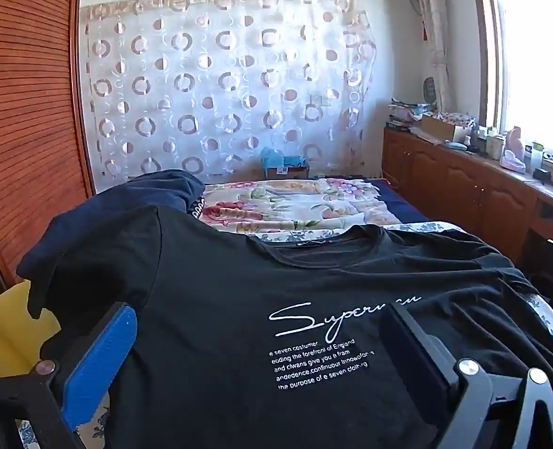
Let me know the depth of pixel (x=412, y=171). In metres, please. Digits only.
1.94
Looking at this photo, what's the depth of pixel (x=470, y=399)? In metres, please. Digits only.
0.05
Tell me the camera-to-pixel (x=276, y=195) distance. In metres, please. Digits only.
1.39
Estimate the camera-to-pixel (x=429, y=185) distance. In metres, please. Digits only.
1.77
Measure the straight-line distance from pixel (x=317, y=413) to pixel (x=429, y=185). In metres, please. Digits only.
1.91
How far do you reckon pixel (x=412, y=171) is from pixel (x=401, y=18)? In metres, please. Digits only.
1.33
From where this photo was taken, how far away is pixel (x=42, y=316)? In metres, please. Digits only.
0.34
